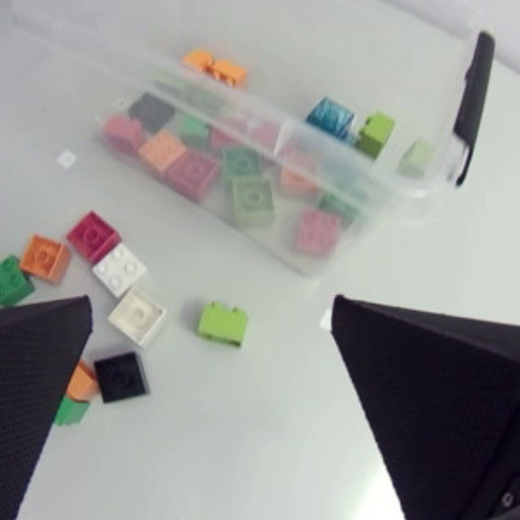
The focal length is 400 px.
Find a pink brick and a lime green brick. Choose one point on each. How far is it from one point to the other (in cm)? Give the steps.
Pink brick: pixel (191, 174), depth ~ 27.8 cm
Lime green brick: pixel (222, 323), depth ~ 25.7 cm
Difference in the image plane ~ 10.4 cm
Depth difference = 27.8 - 25.7 = 2.1 cm
Straight-line distance = sqrt(difference in the image plane**2 + depth difference**2) = sqrt(10.4**2 + 2.1**2) = 10.6 cm
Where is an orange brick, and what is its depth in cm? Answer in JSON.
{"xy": [45, 259], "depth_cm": 30.2}
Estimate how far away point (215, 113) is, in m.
0.165
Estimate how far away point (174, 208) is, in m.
0.336
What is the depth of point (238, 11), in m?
0.322
